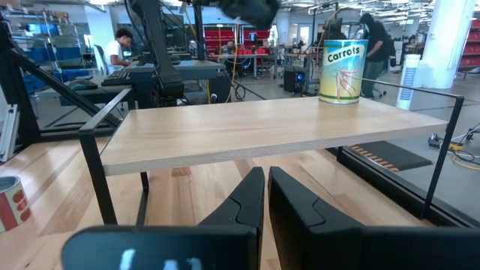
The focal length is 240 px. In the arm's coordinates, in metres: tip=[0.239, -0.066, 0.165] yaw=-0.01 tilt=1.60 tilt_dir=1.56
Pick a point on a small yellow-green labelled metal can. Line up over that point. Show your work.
Small yellow-green labelled metal can: at (343, 52)
Spot straight below the gripper: (263, 255)
Gap right in the picture: about 0.155 m
Gap up in the picture: about 0.314 m
Picture right, in the arm's axes = (cos(yaw), sin(yaw)) = (cos(-0.01), sin(-0.01)) = (1.000, -0.010)
Picture up, in the arm's axes = (-sin(yaw), cos(yaw)) = (0.010, 1.000)
Move = gap right * picture right + gap up * picture up = 0.155 * (1.000, -0.010) + 0.314 * (0.010, 1.000) = (0.158, 0.312) m
Target = tip + move = (0.239, -0.066) + (0.158, 0.312) = (0.397, 0.246) m
Length of the move = sqrt(0.158^2 + 0.312^2) = 0.350 m
Lined up before the move (within 0.02 m)? 0.350 >= 0.02, so no
